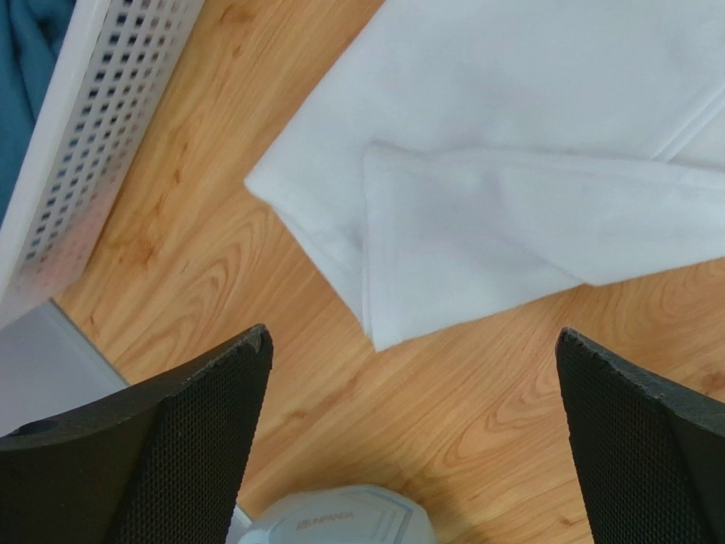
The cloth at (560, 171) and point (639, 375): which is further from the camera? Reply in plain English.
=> Between the cloth at (560, 171) and point (639, 375), the object deeper in the scene is the cloth at (560, 171).
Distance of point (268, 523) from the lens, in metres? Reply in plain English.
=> In camera coordinates, point (268, 523) has a depth of 0.339 m.
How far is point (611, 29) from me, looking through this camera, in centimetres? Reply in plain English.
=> Measured from the camera, point (611, 29) is 22.9 cm away.
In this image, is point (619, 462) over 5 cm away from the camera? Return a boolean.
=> True
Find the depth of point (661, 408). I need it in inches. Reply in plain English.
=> Point (661, 408) sits 3.2 in from the camera.
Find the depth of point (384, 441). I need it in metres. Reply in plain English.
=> From the viewpoint of this photo, point (384, 441) is 0.342 m away.
